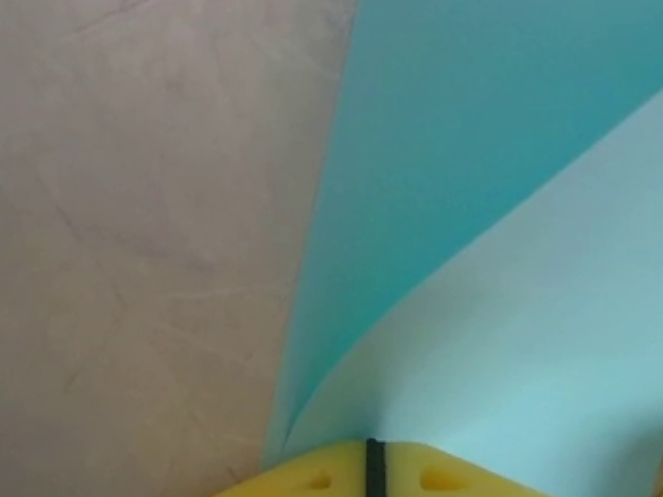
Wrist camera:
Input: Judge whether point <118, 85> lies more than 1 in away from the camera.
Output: yes
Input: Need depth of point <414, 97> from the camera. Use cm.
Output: 8.2 cm
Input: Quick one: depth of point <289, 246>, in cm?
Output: 7.9 cm
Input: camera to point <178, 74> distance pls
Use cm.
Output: 6.6 cm
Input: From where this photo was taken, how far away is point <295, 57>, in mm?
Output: 73 mm
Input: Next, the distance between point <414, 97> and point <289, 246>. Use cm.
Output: 2.2 cm
